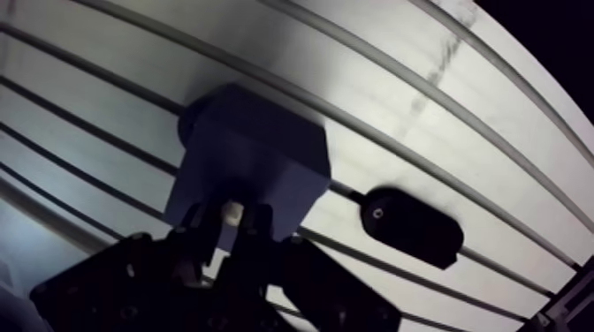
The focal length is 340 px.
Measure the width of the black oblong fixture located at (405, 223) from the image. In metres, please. 0.043 m.
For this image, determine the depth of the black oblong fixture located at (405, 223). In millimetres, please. 259 mm.
